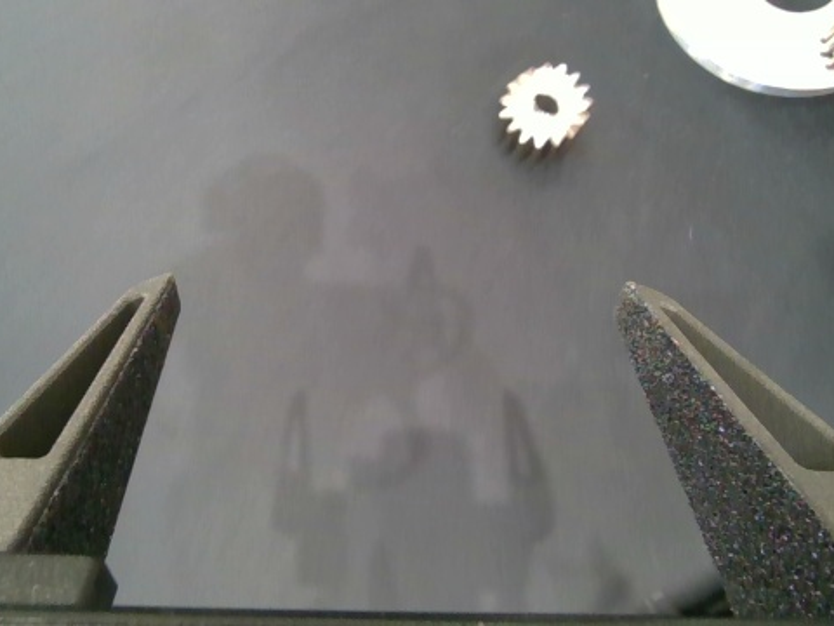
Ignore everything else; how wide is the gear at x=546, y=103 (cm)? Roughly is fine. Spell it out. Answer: four centimetres
